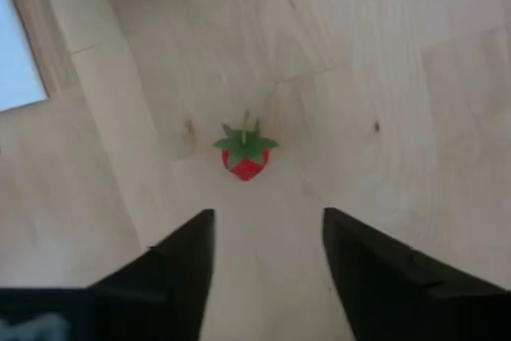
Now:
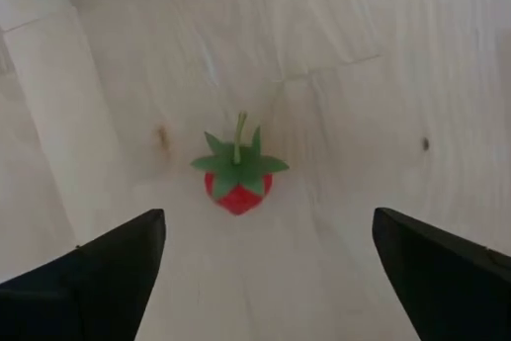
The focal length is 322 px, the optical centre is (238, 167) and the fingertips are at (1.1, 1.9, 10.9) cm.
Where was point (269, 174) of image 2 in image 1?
[266, 150]
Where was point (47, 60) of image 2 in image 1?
[104, 74]
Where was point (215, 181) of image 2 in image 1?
[230, 156]
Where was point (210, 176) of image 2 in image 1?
[225, 153]
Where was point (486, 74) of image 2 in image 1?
[417, 78]
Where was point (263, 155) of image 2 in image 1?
[261, 137]
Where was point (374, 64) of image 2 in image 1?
[338, 72]
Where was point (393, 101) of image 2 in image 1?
[353, 97]
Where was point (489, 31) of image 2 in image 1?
[417, 47]
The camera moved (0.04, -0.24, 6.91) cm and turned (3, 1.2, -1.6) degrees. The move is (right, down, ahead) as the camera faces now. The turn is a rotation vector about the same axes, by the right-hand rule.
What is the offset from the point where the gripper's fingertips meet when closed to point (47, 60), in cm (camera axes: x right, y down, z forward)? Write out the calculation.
In image 1: (104, 74)
Lens distortion: small
Corrected for the turn = (104, 74) rotated by (-3, -1.2, 1.6) degrees = (100, 88)
Disparity in x = 100 - 47 = 53 px
Pixels from centre = 100 - 238 = -138 px
Depth = (focal length * move right - pixels from centre * move ahead) / disparity = (322 * 0.04 - (-138) * 6.91) / 53 = (12.88 - (-953.58)) / 53 = 966.46 / 53 = 18.2 cm
Right of the camera = (x - centre x) * depth / focal length = (47 - 238) * 18.2 / 322 = -10.8 cm
Down from the camera = (y - centre y) * depth / focal length = (60 - 167) * 18.2 / 322 = -6.0 cm
Offset = (right, down, depth) - fingertips = (-10.8, -6.0, 18.2) - (1.1, 1.9, 10.9) = (-11.9, -7.9, 7.3) cm
Is that point where the fingertips would close? no
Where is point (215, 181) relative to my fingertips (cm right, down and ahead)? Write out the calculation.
In image 1: (230, 156)
Lens distortion: small
Corrected for the turn = (230, 156) rotated by (-3, -1.2, 1.6) degrees = (223, 173)
Disparity in x = 223 - 215 = 8 px, too small to triangulate
Depth ~ 16.6 cm
Right of the camera = (x - centre x) * depth / focal length = (215 - 238) * 16.6 / 322 = -1.2 cm
Down from the camera = (y - centre y) * depth / focal length = (181 - 167) * 16.6 / 322 = 0.7 cm
Offset = (right, down, depth) - fingertips = (-1.2, 0.7, 16.6) - (1.1, 1.9, 10.9) = (-2.3, -1.2, 5.7) cm
Is that point where the fingertips would close? no
